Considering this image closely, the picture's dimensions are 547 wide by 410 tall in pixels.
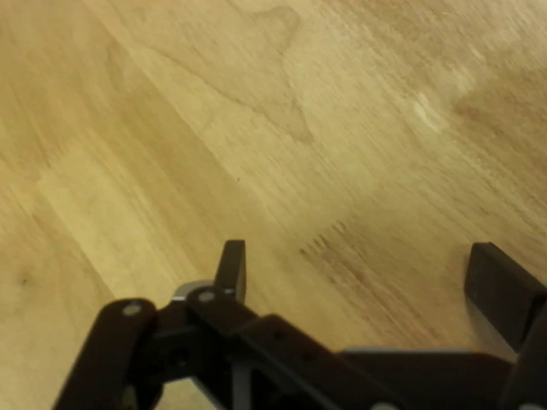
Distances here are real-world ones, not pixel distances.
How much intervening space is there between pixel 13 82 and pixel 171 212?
0.369ft

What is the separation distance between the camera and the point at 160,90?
0.647 ft

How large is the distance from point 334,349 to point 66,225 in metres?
0.135

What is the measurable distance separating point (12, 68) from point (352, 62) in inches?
6.77

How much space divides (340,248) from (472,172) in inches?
2.36

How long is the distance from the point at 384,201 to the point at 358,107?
0.041m

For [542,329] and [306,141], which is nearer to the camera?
[542,329]

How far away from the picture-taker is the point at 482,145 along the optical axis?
0.541 ft

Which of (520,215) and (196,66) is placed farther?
(196,66)

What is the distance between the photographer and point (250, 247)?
17.9cm

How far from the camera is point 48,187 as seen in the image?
0.203 metres

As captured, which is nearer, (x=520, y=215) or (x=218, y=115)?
(x=520, y=215)

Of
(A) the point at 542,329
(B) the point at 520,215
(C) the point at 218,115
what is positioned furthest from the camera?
(C) the point at 218,115

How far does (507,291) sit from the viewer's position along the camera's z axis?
0.433 feet

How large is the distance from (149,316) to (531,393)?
0.272 feet

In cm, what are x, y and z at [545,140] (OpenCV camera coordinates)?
(10.5, -2.5, 16.1)

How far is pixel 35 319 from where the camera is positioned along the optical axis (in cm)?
19.6

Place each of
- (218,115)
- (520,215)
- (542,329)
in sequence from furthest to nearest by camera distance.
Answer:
(218,115) → (520,215) → (542,329)

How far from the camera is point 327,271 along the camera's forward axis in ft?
0.561

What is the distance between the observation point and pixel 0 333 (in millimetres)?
199

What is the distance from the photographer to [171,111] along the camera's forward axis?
195mm

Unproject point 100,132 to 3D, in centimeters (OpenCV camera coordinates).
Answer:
(-8.3, -3.5, 20.1)

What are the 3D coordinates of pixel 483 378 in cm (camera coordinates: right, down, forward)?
(4.4, 3.6, 8.7)
